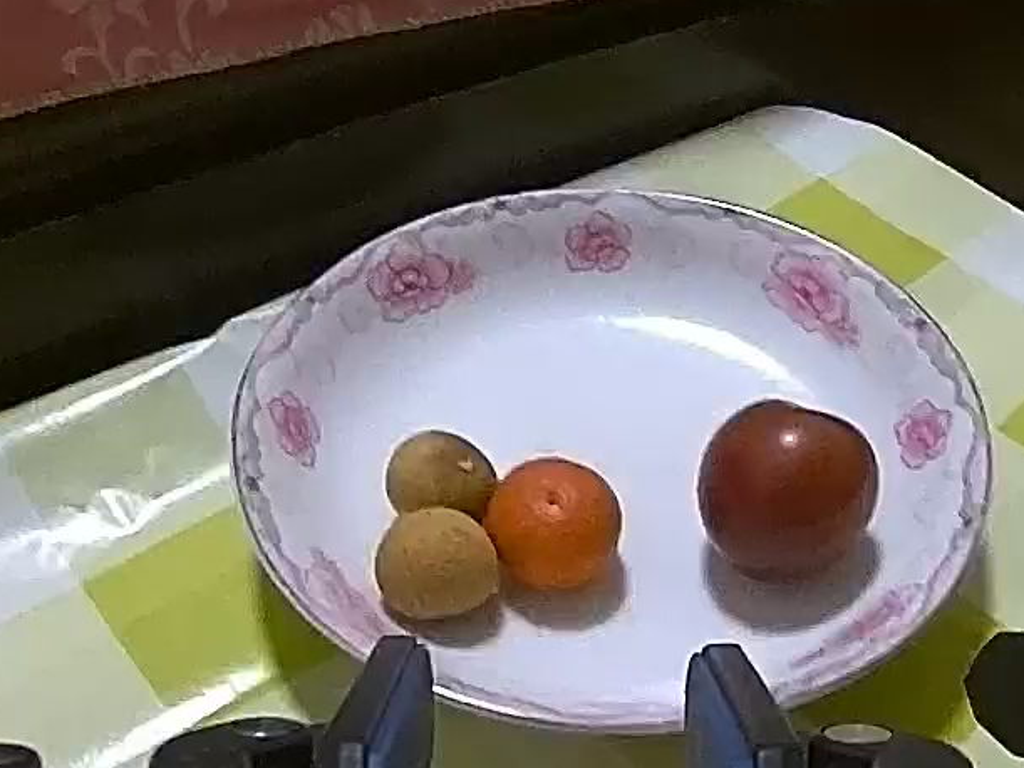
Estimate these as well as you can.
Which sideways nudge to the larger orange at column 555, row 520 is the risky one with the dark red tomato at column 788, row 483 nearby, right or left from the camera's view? right
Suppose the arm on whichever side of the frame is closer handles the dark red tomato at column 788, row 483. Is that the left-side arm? no
